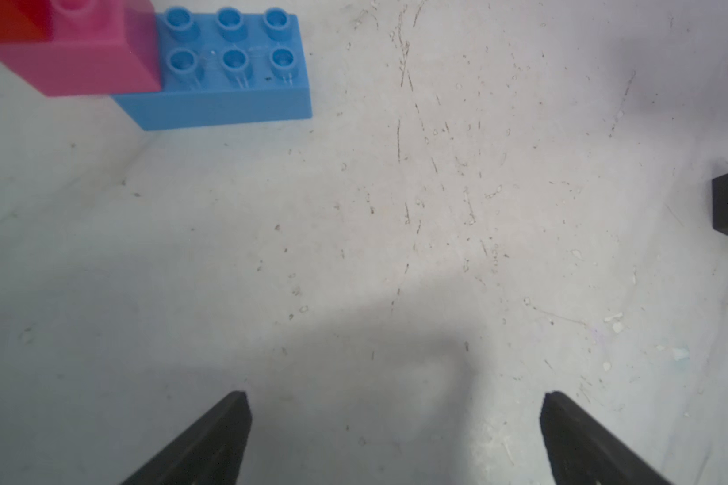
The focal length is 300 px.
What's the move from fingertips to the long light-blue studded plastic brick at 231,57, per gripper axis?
0.059 m to the left, then 0.095 m up, then 0.059 m forward.

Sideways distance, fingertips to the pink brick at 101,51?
0.082 m to the left.

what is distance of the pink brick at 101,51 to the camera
0.082 m.

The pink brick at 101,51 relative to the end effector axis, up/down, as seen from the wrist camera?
0.095 m up.

